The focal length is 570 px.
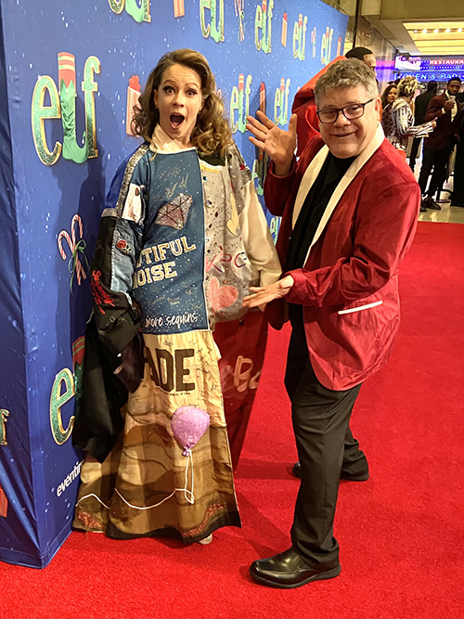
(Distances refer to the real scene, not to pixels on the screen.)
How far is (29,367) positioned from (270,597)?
3.52ft

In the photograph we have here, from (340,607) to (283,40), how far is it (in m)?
3.98

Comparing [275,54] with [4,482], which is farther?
[275,54]

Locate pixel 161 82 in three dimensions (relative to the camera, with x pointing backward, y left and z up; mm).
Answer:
(-1785, 218, 706)

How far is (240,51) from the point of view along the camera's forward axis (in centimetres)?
353

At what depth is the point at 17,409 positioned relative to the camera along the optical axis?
1.78m

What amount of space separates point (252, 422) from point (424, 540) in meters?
1.03

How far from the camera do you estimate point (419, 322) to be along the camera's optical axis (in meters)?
4.29

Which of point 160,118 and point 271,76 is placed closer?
point 160,118

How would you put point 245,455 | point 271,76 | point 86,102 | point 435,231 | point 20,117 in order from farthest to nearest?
point 435,231
point 271,76
point 245,455
point 86,102
point 20,117

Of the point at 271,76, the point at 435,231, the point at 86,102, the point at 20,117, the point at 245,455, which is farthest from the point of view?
the point at 435,231

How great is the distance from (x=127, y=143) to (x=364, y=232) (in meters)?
1.03

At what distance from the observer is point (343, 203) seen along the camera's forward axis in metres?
1.70

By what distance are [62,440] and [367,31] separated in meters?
9.84

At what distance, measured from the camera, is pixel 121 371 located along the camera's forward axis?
1.95 m

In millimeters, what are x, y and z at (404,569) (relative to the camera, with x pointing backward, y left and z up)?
(-2012, -603, -910)

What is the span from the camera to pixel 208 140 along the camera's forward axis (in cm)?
188

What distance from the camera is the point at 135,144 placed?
226 centimetres

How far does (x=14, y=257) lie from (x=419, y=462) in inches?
77.7

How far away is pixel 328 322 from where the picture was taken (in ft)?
5.87

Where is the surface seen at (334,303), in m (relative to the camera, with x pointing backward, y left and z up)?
(-1.73, -0.31, 0.02)

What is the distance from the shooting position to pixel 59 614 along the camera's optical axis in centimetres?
177

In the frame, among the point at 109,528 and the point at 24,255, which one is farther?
the point at 109,528
